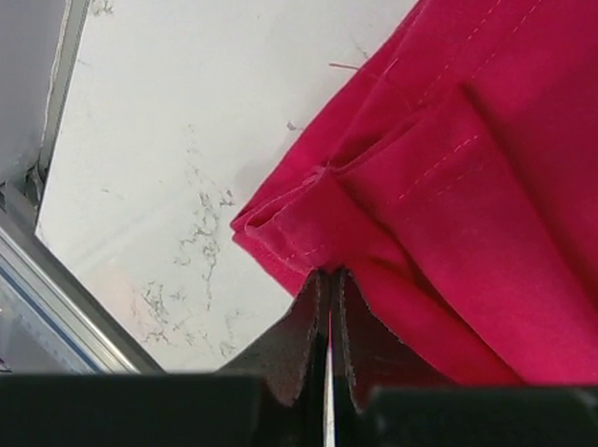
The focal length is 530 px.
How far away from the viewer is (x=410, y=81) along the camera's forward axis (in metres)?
0.133

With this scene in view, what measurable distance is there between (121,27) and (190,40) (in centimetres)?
3.6

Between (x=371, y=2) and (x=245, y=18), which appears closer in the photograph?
(x=371, y=2)

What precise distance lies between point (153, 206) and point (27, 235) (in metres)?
0.194

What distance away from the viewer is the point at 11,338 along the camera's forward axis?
1.780 ft

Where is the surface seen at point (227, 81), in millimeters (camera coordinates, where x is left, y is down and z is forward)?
(25, -50, 185)

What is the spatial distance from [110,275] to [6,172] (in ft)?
0.448

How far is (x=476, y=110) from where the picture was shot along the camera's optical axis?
5.04 inches

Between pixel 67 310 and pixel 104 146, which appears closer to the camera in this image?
pixel 104 146

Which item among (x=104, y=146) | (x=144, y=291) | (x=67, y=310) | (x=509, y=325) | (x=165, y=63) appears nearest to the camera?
(x=509, y=325)

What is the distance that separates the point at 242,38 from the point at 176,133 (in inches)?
2.42

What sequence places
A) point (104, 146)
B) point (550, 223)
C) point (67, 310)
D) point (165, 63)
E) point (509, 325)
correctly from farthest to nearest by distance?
point (67, 310) > point (104, 146) > point (165, 63) > point (509, 325) > point (550, 223)

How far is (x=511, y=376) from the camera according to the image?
0.168 metres

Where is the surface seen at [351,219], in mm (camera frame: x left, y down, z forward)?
(-16, -1, 156)

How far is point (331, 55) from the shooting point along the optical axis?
15.5 cm

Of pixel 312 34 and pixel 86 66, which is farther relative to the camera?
pixel 86 66

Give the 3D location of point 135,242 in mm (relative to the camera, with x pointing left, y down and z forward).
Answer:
(88, 10, 292)

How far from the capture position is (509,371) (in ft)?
0.549

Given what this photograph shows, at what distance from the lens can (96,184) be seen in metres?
0.281

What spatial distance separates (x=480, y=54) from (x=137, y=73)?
141 millimetres

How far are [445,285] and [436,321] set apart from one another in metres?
0.015

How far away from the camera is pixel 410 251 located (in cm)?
15.9

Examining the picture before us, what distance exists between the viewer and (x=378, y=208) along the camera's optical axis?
0.155 m
